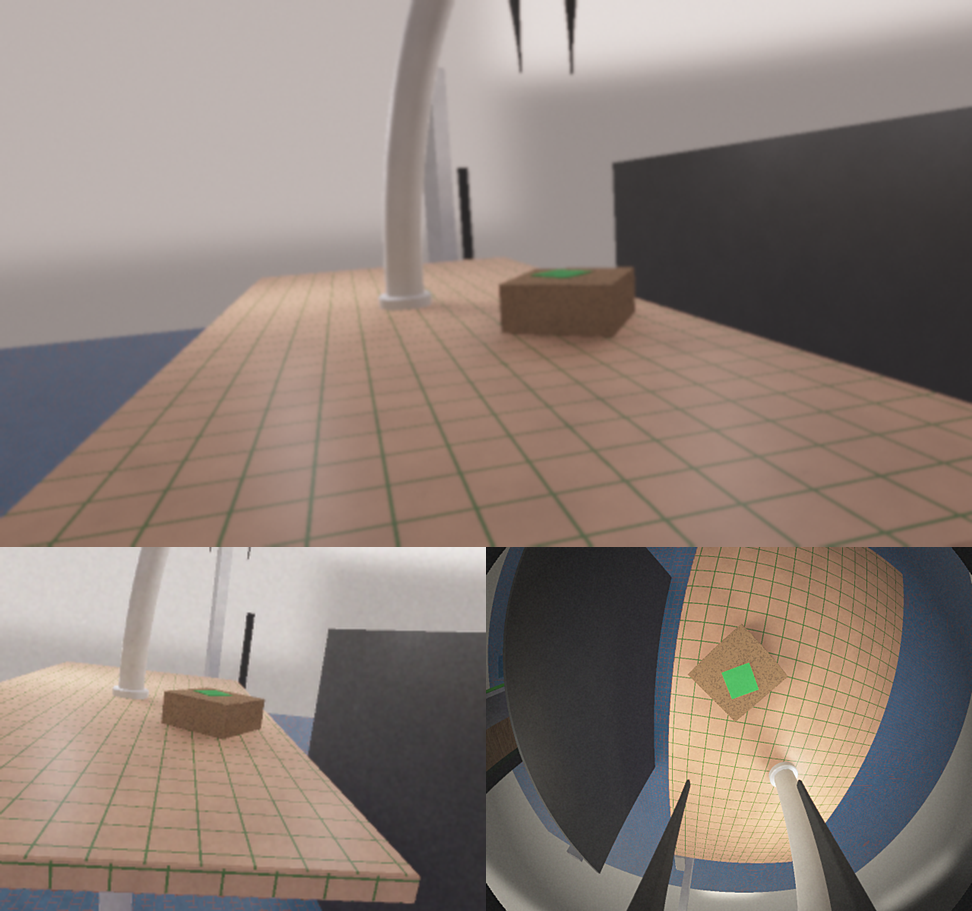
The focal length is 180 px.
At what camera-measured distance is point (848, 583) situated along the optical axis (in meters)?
0.295

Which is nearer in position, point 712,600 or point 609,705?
point 712,600

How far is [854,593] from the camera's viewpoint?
0.999 ft

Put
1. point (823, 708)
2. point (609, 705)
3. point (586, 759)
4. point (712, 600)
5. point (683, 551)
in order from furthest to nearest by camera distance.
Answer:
point (683, 551), point (609, 705), point (586, 759), point (823, 708), point (712, 600)

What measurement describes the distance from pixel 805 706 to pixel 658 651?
1024mm

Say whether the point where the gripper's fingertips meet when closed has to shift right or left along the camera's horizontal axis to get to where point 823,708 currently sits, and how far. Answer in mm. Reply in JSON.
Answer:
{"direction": "right", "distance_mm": 249}

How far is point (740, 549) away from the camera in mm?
279

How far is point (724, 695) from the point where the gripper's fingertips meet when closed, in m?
0.273

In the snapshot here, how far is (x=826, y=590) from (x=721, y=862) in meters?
2.994

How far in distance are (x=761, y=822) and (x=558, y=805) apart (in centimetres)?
74.4

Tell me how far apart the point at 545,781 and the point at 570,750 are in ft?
0.487

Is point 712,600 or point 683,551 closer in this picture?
point 712,600

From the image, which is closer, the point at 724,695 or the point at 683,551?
the point at 724,695

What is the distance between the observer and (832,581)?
30.0 centimetres

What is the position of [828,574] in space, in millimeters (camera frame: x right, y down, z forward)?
(263, -407, 292)

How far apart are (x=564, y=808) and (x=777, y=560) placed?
974 millimetres

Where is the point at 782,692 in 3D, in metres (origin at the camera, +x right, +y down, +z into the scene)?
(0.134, -0.090, 0.429)

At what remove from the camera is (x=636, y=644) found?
0.759 m

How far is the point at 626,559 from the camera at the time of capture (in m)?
0.397

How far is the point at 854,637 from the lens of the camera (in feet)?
1.178

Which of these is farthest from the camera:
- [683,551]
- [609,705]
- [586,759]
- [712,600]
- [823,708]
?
[683,551]

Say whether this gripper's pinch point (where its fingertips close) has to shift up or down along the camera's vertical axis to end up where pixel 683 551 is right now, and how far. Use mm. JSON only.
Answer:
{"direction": "up", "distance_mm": 1252}

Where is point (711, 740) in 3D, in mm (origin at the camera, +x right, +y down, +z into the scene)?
(-48, 32, 483)

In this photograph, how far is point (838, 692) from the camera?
1.390 feet

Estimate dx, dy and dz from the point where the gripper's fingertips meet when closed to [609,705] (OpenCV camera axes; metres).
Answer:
(-0.529, -0.142, 0.538)

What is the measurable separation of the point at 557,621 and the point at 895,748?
2.602 metres

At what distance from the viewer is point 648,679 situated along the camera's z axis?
102.4cm
